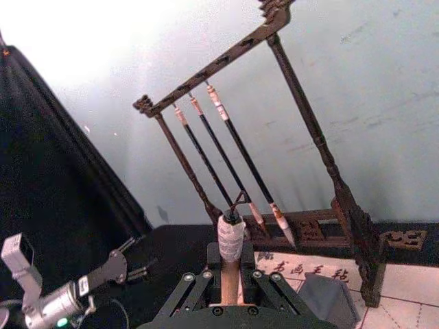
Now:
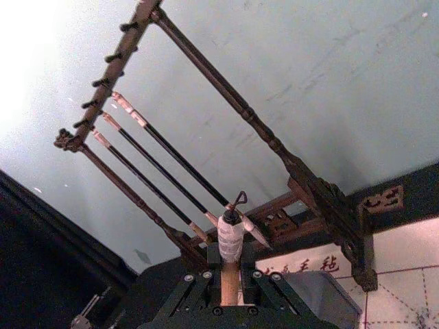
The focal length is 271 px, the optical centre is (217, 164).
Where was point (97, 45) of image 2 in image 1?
[192, 27]
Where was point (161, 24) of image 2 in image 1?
[273, 47]
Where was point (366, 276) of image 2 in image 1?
[372, 295]
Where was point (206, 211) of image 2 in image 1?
[250, 201]
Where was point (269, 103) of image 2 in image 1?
[332, 126]
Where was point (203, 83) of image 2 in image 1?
[278, 91]
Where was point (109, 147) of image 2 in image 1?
[185, 125]
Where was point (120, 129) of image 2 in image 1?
[201, 114]
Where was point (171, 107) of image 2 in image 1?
[241, 101]
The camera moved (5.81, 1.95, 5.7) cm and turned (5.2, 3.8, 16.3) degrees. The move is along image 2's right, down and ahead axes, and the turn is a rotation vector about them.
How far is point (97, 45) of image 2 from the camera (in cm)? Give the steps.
In image 1: (192, 27)
Lens distortion: small
Corrected for the turn = (192, 27) rotated by (-5.2, -3.8, -16.3) degrees = (142, 69)
Parallax in x = 142 − 97 = 45 px
Pixels from centre = 142 − 217 = -75 px
Depth = (focal length × move right − pixels from centre × move ahead) / parallax = (271 × 5.81 − (-75) × 5.7) / 45 = (1574.51 − (-427.5)) / 45 = 2002.01 / 45 = 44.5 cm
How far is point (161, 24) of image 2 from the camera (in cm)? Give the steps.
In image 1: (273, 47)
Lens distortion: small
Corrected for the turn = (273, 47) rotated by (-5.2, -3.8, -16.3) degrees = (223, 68)
Parallax in x = 223 − 161 = 62 px
Pixels from centre = 223 − 217 = 6 px
Depth = (focal length × move right − pixels from centre × move ahead) / parallax = (271 × 5.81 − 6 × 5.7) / 62 = (1574.51 − 34.2) / 62 = 1540.31 / 62 = 24.8 cm
